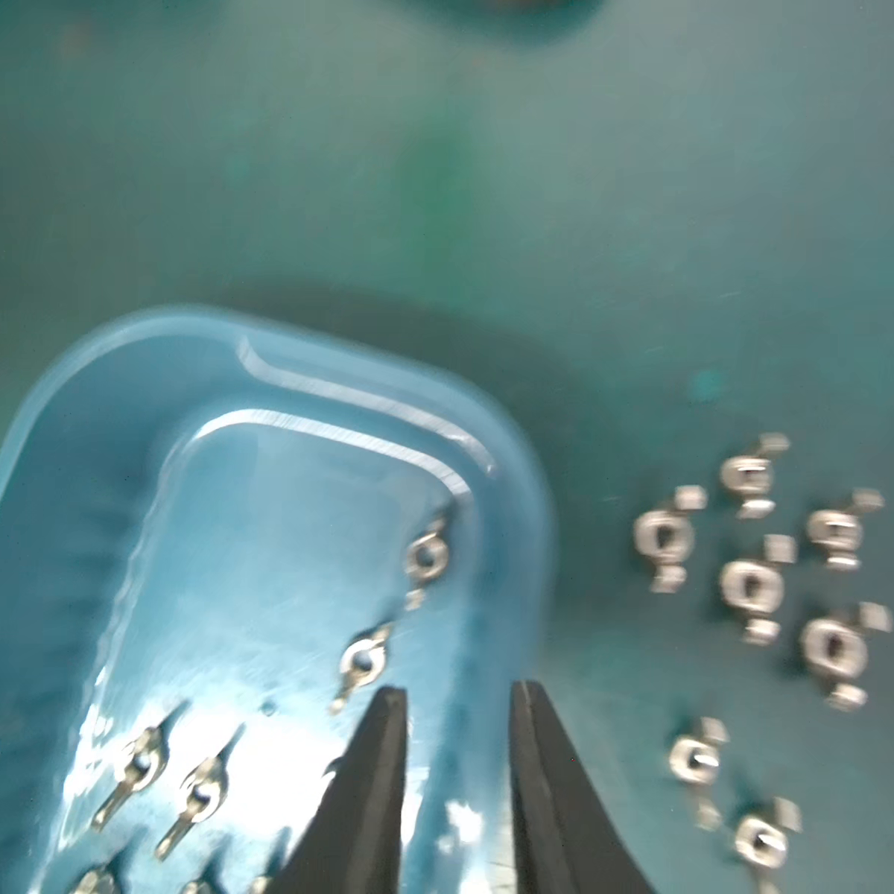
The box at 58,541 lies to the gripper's left.
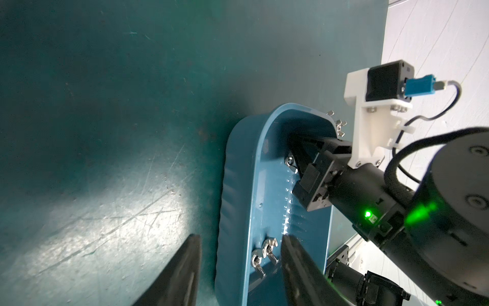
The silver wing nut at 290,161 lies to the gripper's right.
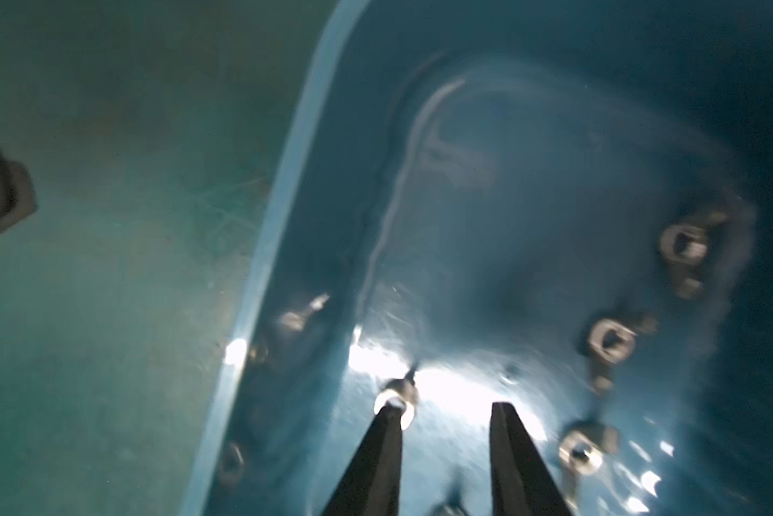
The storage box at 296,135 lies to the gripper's left.
